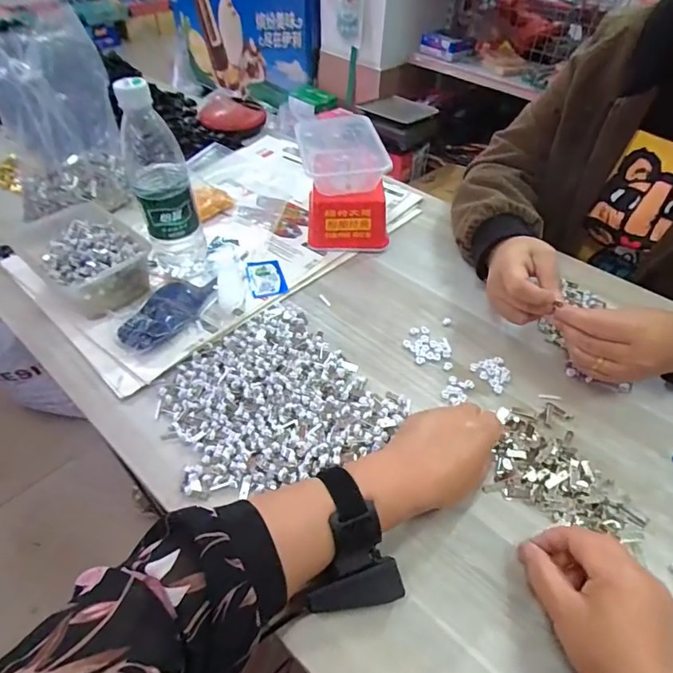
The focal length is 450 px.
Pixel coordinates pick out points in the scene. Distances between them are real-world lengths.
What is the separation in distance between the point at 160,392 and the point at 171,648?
0.853ft

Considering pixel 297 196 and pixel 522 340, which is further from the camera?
pixel 297 196

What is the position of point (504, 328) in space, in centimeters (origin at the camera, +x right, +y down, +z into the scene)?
(20.1, -0.9, 54.4)

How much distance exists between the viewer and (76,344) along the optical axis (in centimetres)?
50.1

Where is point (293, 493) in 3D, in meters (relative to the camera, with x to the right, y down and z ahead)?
(-0.030, 0.111, 0.322)

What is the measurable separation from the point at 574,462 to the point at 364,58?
1.832 metres

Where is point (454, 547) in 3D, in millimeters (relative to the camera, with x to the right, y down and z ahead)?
(98, 175, 376)

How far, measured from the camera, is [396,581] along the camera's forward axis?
334 mm

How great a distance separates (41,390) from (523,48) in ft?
6.656

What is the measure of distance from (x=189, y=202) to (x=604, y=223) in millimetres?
579

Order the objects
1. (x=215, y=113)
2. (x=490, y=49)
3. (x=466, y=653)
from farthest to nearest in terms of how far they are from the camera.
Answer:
1. (x=490, y=49)
2. (x=215, y=113)
3. (x=466, y=653)

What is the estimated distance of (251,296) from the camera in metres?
0.558

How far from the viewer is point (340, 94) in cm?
196.7

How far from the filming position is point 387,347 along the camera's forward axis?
520mm

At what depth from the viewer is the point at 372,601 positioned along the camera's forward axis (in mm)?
333

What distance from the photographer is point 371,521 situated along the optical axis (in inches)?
12.59

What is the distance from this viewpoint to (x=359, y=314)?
1.816 feet

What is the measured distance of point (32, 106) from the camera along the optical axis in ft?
1.689

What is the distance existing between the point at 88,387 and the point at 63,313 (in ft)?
0.318

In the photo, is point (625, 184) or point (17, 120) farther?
point (625, 184)

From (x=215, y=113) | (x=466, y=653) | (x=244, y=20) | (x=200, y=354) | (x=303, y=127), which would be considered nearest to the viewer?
(x=466, y=653)

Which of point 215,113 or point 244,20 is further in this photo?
point 244,20

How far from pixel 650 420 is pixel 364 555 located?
0.344 metres
